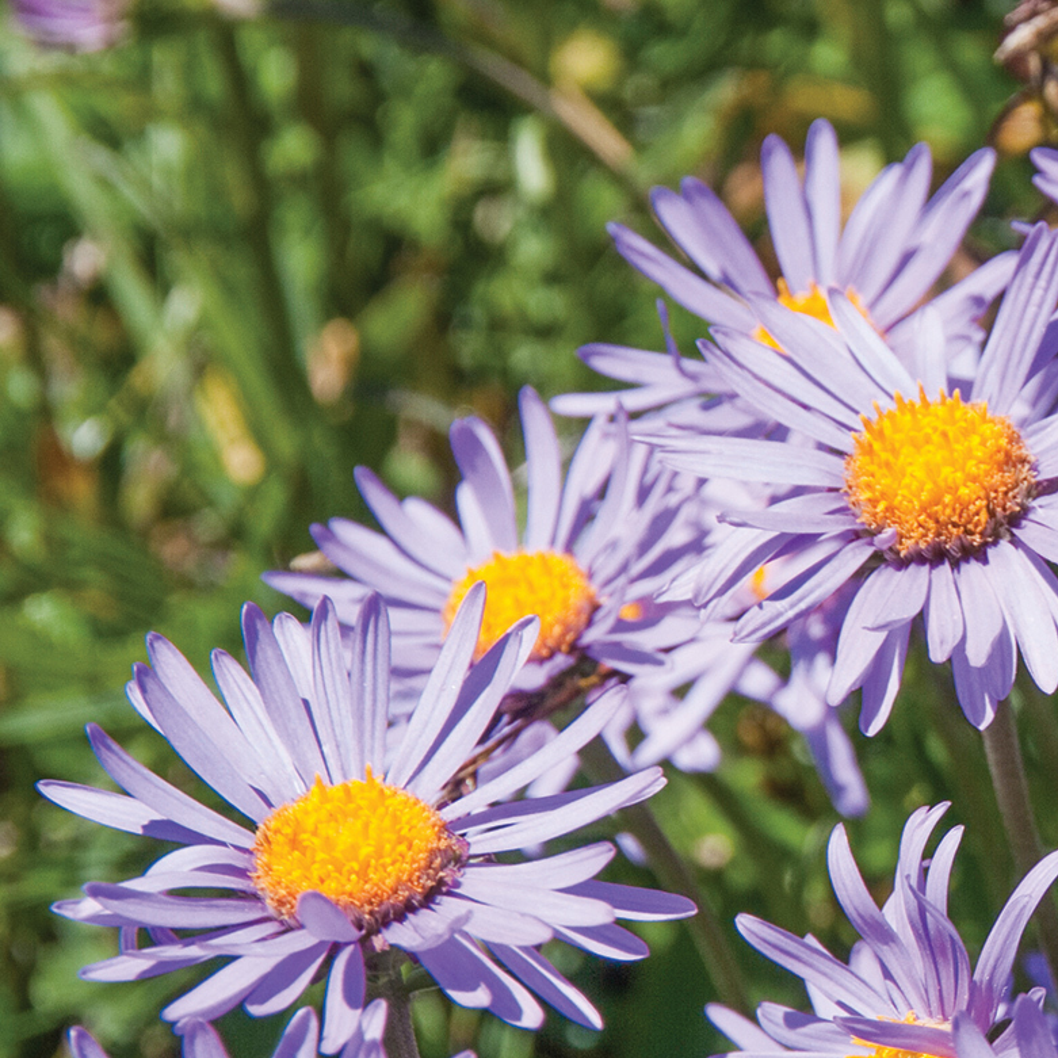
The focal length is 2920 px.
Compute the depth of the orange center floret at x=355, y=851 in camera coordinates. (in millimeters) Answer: About 191 mm.
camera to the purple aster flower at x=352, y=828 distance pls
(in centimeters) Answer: About 19.3 cm.
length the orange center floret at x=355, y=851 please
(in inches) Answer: About 0.6 in.
